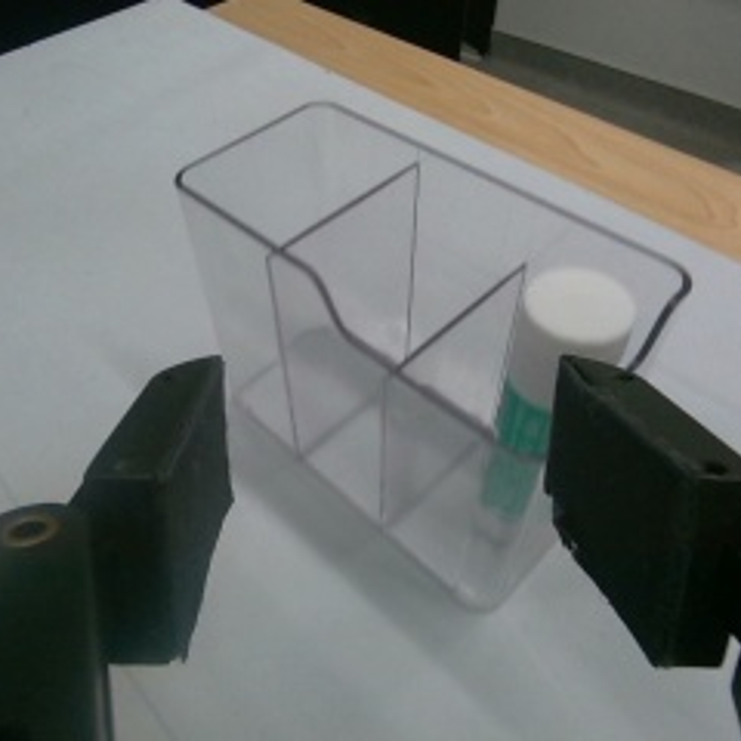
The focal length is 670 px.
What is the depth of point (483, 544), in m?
0.181
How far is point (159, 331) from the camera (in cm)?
29.7
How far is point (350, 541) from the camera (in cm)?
22.6
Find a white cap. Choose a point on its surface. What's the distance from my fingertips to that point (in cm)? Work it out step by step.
Where the fingertips would meet: at (382, 409), depth ≈ 11.2 cm
White cap: at (578, 307), depth ≈ 15.4 cm
Ahead = object depth − fingertip depth = 15.4 − 11.2 = 4.2 cm
Right of the fingertips ≈ 4.8 cm
Down from the fingertips ≈ -2.1 cm
Straight-line distance = √(ahead² + right² + down²) = √(4.2² + 4.8² + (-2.1)²) = 6.7 cm
